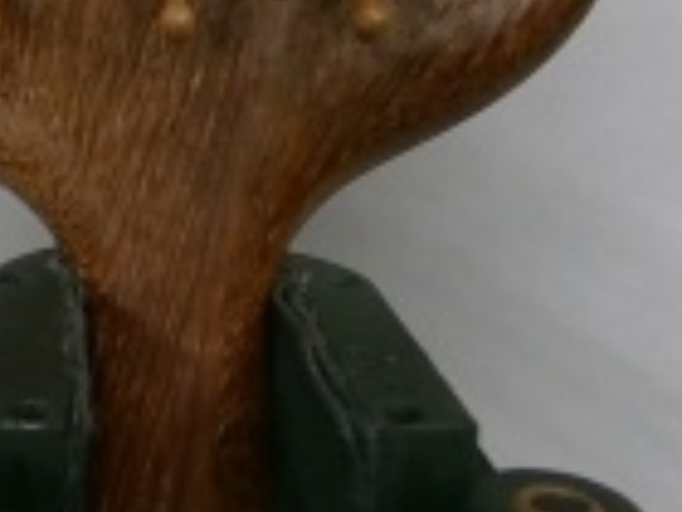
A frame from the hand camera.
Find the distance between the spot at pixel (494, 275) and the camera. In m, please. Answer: 0.164 m
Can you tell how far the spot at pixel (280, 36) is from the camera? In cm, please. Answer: 8.7 cm
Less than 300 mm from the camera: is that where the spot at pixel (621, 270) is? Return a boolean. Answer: true
